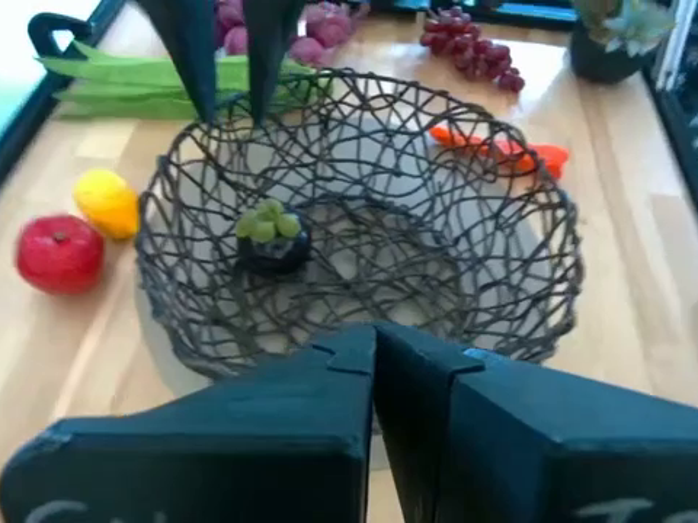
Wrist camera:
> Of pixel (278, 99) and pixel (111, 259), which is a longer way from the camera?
pixel (278, 99)
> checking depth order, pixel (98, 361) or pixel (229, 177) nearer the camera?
pixel (98, 361)
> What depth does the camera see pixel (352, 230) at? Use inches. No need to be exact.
18
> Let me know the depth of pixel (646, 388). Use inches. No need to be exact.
16
